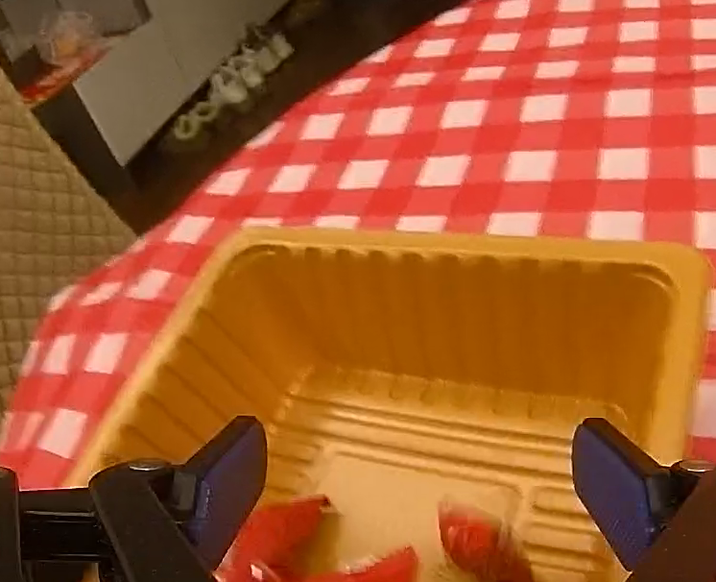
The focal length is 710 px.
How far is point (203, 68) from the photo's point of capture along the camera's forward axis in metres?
2.391

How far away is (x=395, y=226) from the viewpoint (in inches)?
16.17

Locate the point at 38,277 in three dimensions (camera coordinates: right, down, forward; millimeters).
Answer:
(-437, -15, 915)

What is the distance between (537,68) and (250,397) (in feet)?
1.014

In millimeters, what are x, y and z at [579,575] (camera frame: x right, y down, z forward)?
(77, 102, 233)

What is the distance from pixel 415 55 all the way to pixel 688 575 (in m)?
0.538

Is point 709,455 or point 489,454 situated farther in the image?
point 489,454

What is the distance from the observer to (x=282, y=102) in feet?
7.591

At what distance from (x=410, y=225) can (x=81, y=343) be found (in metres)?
0.219

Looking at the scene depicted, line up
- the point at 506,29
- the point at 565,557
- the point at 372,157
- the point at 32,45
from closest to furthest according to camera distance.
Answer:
the point at 565,557
the point at 372,157
the point at 506,29
the point at 32,45

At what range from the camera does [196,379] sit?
0.305m

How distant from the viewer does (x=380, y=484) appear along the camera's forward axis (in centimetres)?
29.1

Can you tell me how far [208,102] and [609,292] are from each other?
7.535 ft

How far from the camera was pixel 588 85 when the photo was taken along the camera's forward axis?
1.437 feet

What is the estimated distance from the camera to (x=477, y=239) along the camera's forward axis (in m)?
0.275

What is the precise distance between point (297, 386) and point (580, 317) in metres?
0.144

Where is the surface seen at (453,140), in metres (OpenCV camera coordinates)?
(0.060, -0.096, 0.449)

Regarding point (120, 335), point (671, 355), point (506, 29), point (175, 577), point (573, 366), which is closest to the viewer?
point (175, 577)

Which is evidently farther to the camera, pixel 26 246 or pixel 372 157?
pixel 26 246

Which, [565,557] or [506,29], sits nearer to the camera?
[565,557]

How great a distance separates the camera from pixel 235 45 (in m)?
2.514

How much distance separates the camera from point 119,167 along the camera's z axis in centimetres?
212.5

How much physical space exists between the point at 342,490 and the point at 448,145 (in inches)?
9.50
